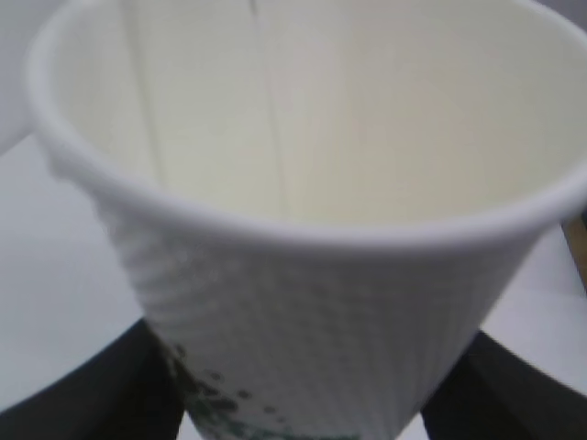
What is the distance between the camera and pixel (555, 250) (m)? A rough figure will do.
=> Depth: 0.37 metres.
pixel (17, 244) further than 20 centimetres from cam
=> yes
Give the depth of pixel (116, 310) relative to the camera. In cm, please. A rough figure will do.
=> 33 centimetres, roughly.
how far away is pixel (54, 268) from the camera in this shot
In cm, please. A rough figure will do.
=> Its depth is about 37 centimetres.
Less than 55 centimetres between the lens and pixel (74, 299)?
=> yes
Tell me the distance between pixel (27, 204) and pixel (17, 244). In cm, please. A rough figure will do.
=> 6 centimetres or so.
